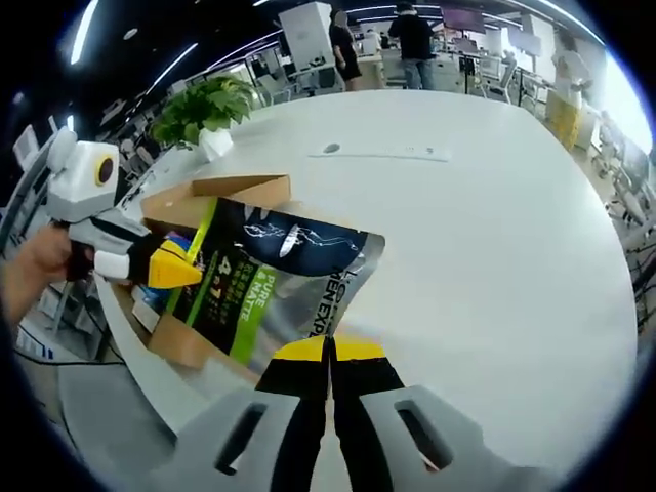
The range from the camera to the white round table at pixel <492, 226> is 23.3 cm.
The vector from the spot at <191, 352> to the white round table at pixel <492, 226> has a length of 41.4 cm.
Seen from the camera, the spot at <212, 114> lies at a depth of 50.4 cm.
